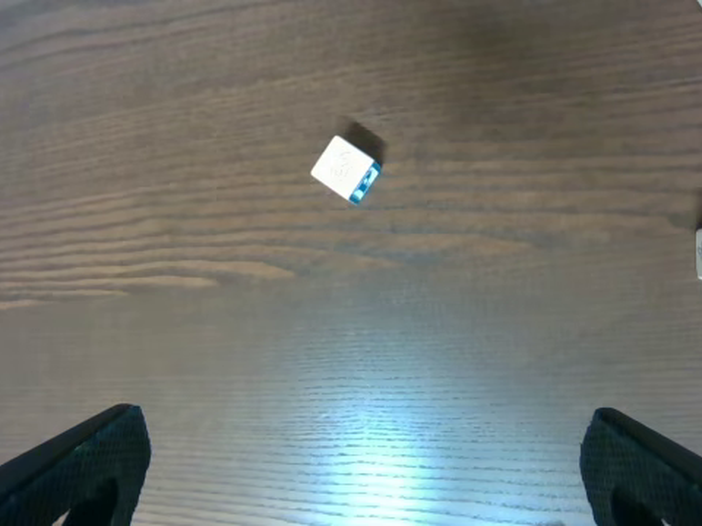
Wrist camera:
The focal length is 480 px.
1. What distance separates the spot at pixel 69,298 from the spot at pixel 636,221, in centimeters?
41.4 centimeters
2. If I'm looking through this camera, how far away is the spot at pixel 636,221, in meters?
0.287 meters
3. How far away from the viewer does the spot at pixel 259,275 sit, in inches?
13.5 inches
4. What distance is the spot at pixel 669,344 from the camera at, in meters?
0.283 meters
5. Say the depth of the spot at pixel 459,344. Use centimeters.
31.1 centimeters
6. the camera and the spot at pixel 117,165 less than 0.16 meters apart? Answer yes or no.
no
